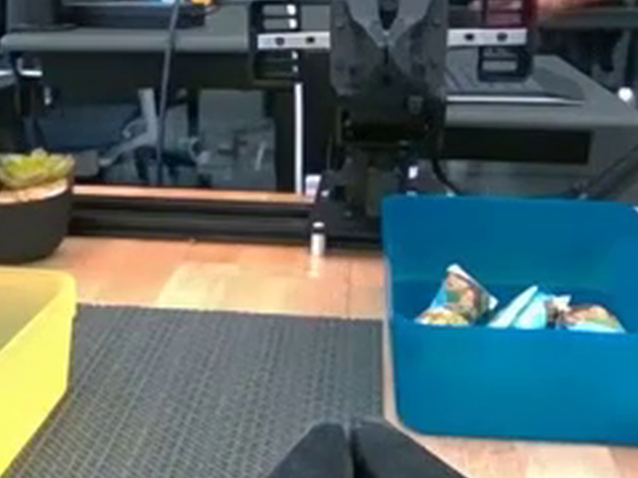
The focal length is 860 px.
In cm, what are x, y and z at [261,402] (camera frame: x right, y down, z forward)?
(-3.3, 9.4, 48.7)

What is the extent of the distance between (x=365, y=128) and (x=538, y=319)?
23.7cm

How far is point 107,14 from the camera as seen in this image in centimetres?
118.0

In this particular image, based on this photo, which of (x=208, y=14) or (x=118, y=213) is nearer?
(x=118, y=213)

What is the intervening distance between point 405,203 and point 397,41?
0.16m

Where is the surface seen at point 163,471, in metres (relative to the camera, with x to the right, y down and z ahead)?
(-0.077, 0.115, 0.412)

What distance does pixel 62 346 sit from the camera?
466mm

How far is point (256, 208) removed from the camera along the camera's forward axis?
824 millimetres

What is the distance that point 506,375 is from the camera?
44.6cm

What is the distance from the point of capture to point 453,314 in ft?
1.88

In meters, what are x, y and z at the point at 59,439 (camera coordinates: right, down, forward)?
(-0.136, 0.105, 0.433)

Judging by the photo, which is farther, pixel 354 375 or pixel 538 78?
pixel 538 78

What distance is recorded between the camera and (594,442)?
46.3 centimetres

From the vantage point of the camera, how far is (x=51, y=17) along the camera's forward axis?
1160 millimetres

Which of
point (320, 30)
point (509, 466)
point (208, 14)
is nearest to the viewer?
point (509, 466)

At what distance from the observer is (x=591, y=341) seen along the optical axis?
1.430 feet

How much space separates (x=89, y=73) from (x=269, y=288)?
557 millimetres

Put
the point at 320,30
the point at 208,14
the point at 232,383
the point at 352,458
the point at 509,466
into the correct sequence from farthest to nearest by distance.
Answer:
1. the point at 208,14
2. the point at 320,30
3. the point at 232,383
4. the point at 509,466
5. the point at 352,458

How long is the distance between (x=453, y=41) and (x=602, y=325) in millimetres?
214

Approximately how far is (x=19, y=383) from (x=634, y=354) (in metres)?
0.31

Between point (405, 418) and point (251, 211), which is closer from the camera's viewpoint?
point (405, 418)

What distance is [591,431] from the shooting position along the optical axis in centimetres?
46.0
